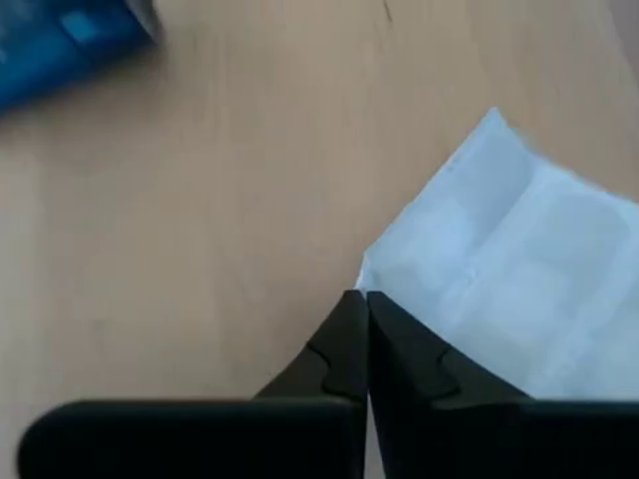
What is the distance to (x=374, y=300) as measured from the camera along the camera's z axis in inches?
3.88

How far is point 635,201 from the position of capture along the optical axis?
12.7 cm

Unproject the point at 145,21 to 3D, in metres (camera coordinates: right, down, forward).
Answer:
(-0.051, -0.064, 0.127)

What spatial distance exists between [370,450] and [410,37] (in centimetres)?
12.4

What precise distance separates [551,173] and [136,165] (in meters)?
0.125

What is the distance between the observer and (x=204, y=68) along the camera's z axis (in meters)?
0.137

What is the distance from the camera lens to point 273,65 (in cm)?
13.7

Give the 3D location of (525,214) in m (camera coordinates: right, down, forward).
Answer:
(0.061, -0.007, 0.127)

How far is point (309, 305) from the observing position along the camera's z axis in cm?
12.1

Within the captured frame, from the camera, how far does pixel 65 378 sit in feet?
0.385

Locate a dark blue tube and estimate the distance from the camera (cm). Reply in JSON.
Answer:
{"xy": [11, 60], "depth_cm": 11.8}

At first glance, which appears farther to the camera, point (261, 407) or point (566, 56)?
point (566, 56)

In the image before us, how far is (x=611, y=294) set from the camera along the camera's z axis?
0.122 metres

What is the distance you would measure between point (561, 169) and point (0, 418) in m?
0.173

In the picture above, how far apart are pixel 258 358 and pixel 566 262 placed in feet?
0.302

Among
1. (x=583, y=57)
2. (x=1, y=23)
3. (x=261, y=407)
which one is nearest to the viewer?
(x=261, y=407)

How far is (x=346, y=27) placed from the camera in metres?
0.140

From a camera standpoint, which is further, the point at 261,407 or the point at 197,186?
the point at 197,186
